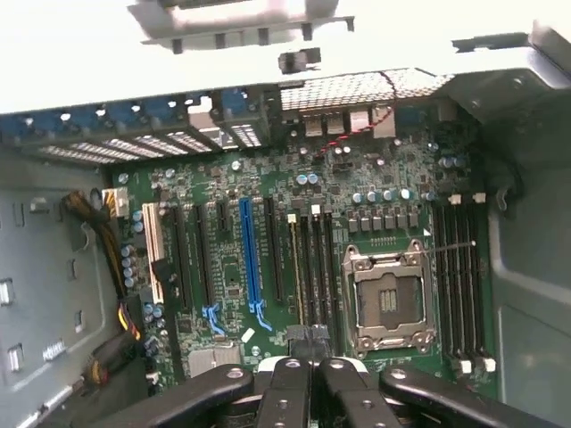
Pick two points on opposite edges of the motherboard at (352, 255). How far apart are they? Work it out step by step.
Real size ≈ 31.6 cm
Opposite edges: (125, 269), (486, 248)
Size in the image = √((486 − 125)² + (269 − 248)²) = 362 px
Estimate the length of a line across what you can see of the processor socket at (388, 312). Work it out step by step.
Real size ≈ 8.4 cm
Opposite edges: (384, 254), (392, 348)
Size in the image = √((392 − 384)² + (348 − 254)²) = 94 px
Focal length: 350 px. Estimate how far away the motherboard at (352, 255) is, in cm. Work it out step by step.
Distance from the camera = focal length × real size / size in the image = 350 × 31.6 / 362 = 30.6 cm
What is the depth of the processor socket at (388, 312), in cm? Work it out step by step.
Distance from the camera = focal length × real size / size in the image = 350 × 8.4 / 94 = 31.3 cm
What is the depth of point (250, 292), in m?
0.303
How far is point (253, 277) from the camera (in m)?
0.301
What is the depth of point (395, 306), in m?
0.307
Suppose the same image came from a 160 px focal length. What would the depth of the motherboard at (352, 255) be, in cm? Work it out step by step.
Distance from the camera = focal length × real size / size in the image = 160 × 31.6 / 362 = 14.0 cm
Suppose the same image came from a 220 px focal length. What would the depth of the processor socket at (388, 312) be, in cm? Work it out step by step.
Distance from the camera = focal length × real size / size in the image = 220 × 8.4 / 94 = 19.7 cm
